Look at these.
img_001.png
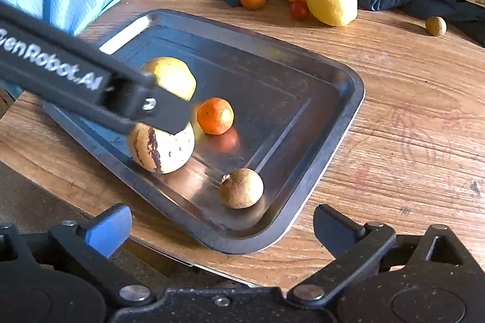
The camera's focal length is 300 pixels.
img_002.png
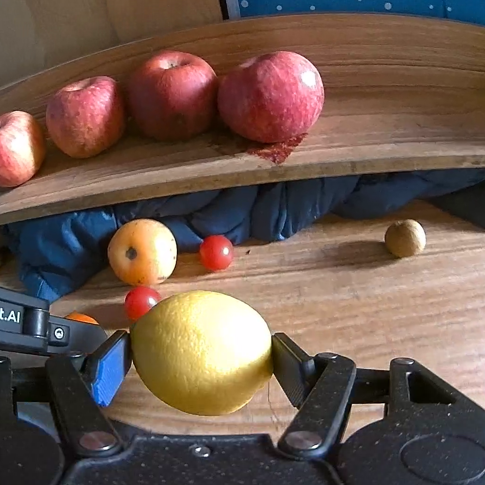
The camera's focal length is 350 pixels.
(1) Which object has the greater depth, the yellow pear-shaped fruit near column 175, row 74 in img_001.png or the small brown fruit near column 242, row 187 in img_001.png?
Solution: the yellow pear-shaped fruit
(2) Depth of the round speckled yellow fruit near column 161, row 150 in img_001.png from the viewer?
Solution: about 19.4 cm
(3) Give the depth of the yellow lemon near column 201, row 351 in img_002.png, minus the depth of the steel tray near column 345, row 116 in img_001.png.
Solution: -10.6 cm
